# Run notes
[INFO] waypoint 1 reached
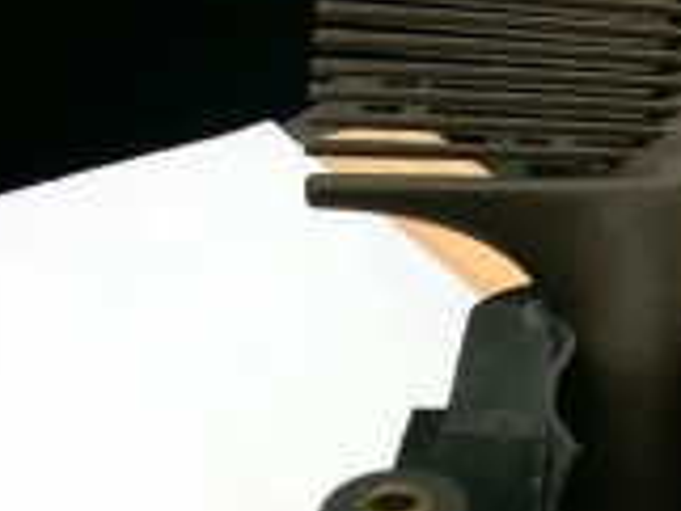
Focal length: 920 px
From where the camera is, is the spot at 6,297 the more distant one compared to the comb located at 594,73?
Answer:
yes
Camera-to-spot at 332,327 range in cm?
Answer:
about 41.3 centimeters
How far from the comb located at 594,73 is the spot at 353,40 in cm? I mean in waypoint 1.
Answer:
about 2.4 centimeters
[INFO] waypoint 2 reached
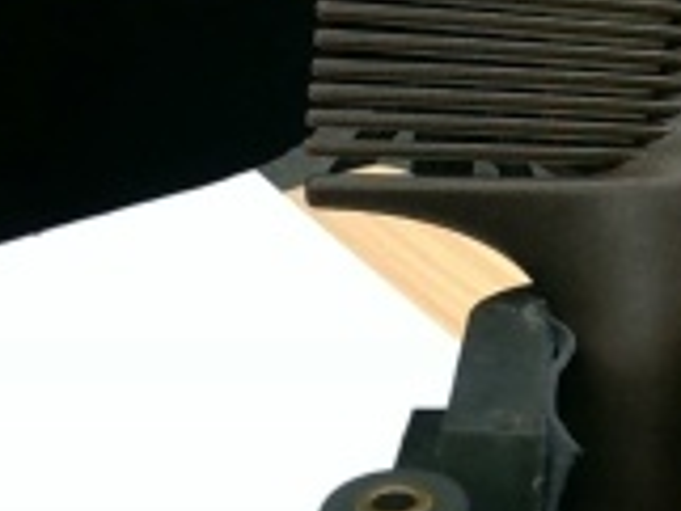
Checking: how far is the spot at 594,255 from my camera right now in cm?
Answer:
about 8.6 centimeters
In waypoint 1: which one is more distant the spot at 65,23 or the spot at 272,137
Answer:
the spot at 65,23
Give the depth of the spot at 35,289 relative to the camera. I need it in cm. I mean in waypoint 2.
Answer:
about 46.1 centimeters
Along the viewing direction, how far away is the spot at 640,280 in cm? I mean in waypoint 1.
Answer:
about 8.6 centimeters
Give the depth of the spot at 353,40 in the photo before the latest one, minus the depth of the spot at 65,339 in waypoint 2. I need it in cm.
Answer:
-34.1 centimeters
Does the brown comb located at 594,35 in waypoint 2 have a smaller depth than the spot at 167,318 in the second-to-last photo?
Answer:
yes
